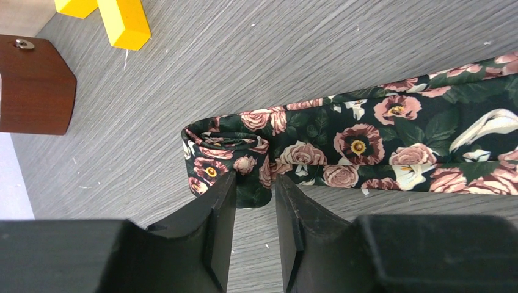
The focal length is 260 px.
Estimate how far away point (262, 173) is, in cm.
14.4
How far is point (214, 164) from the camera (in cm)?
14.5
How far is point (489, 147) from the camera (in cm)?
10.1
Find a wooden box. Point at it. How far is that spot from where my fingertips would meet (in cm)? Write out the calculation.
Where the fingertips would meet: pixel (253, 179), depth ≈ 14.9 cm
Wooden box: pixel (38, 82), depth ≈ 28.9 cm
Forward = object depth - fingertip depth = 28.9 - 14.9 = 14.0 cm
Right of the fingertips ≈ -24.1 cm
Down from the fingertips ≈ -8.9 cm
Total distance = √(forward² + right² + down²) = √(14.0² + (-24.1)² + (-8.9)²) = 29.3 cm
